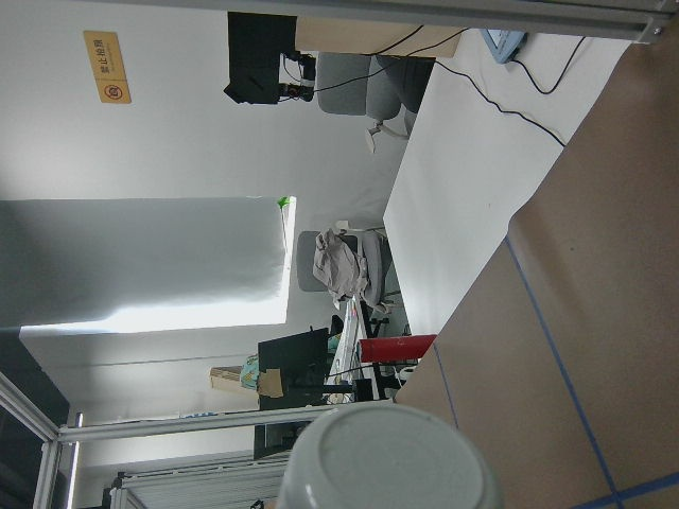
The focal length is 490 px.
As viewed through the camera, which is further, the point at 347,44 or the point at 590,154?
the point at 347,44

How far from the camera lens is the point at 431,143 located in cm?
137.1

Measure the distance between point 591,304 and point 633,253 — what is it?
0.316 ft

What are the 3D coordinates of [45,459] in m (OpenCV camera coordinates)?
(-0.756, 0.529, 1.248)

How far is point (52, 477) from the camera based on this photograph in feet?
4.137

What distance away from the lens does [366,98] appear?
2397 mm

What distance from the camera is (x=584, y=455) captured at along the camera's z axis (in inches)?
25.47

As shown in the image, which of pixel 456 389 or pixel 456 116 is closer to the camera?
pixel 456 389

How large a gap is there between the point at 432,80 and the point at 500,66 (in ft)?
1.169

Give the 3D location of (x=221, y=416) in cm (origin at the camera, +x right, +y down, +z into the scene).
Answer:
(-33.0, 45.1, 135.4)

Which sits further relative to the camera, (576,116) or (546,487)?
(576,116)

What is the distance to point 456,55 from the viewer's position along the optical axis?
3.927ft

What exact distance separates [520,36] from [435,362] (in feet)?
2.289

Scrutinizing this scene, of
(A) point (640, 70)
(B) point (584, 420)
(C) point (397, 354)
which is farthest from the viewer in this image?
(C) point (397, 354)

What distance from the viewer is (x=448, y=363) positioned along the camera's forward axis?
1.059m

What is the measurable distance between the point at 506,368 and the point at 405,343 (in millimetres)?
520

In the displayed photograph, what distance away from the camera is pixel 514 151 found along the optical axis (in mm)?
972

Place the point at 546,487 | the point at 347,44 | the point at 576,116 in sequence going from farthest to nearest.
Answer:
the point at 347,44 → the point at 576,116 → the point at 546,487

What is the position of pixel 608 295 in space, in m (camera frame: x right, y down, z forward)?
(0.324, 0.051, 0.593)

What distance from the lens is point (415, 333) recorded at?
1538 mm

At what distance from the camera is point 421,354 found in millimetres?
1336

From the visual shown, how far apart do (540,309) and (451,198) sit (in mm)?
575

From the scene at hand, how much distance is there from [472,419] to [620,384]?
41.9cm
